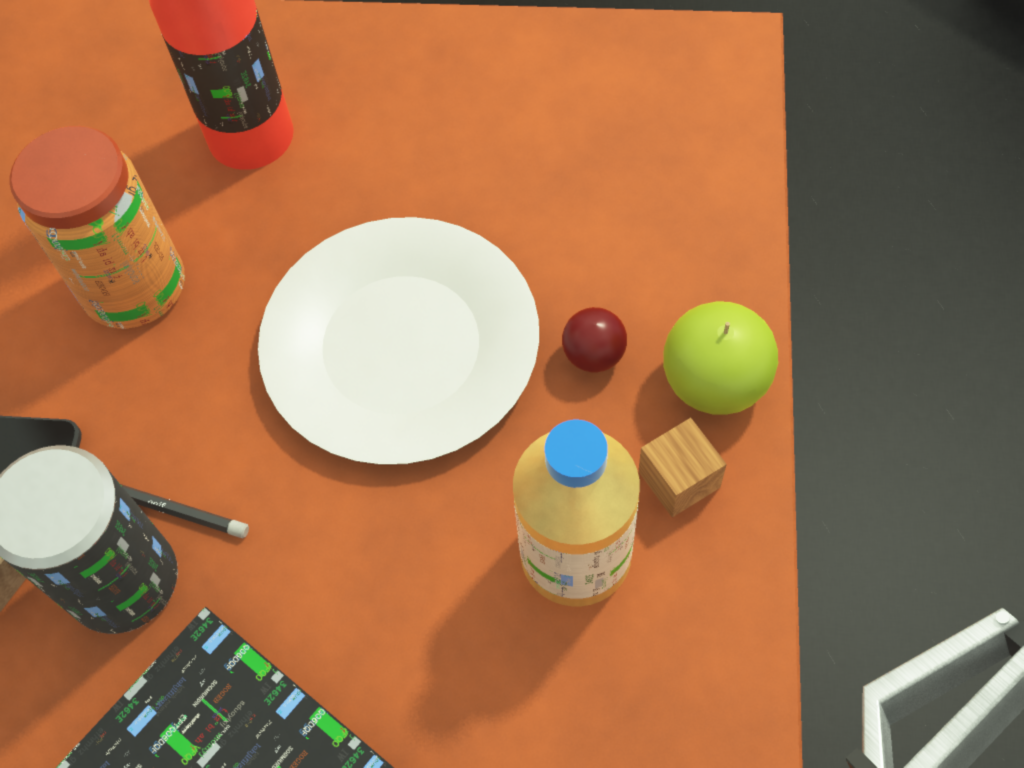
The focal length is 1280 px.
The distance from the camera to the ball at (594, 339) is 29.9 inches.
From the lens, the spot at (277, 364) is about 31.0 inches away.
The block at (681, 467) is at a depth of 28.4 inches.
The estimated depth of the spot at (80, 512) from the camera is 24.8 inches.
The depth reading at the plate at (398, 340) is 31.6 inches.
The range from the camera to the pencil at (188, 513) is 29.6 inches.
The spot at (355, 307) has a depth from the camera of 32.1 inches.
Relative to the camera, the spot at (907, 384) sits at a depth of 65.2 inches.
